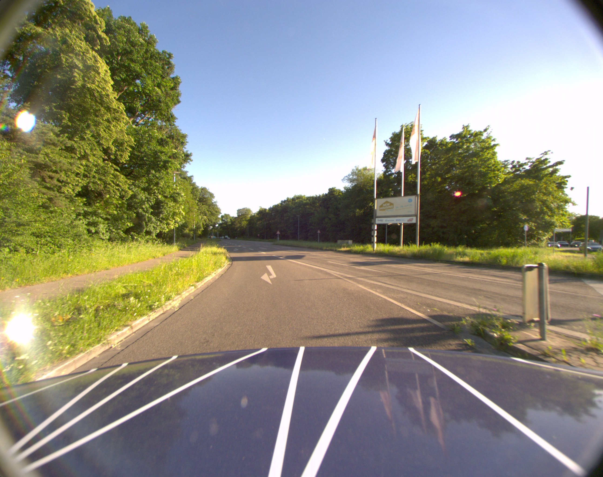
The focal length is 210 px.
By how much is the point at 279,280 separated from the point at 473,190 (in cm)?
2989

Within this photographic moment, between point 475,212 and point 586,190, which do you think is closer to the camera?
point 586,190

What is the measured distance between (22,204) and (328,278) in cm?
1163

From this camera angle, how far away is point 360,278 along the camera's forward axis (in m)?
8.49

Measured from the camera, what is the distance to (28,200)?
27.5 ft

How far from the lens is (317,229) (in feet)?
193

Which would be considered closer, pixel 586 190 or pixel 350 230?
pixel 586 190

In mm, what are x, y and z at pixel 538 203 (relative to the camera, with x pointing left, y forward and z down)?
(-27450, 24636, -4279)

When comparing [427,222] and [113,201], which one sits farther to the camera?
[427,222]

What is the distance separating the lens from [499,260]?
10.1 meters

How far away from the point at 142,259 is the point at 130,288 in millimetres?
8416

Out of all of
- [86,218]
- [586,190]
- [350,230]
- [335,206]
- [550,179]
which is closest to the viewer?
[586,190]

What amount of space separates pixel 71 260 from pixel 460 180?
3791 centimetres

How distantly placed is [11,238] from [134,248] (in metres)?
5.89

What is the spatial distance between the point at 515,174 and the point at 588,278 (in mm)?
31824

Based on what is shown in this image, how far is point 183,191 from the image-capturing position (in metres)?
22.9

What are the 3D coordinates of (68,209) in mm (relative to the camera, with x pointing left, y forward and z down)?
(12903, 11673, -1730)

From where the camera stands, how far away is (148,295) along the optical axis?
5.02 meters

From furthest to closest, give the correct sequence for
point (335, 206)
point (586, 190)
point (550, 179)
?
point (335, 206)
point (550, 179)
point (586, 190)

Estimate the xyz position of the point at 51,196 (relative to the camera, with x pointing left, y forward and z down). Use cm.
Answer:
(1257, 1060, -223)

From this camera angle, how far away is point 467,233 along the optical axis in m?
28.7

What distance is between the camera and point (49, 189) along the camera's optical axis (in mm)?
12618

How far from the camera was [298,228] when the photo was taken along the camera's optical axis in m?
69.5
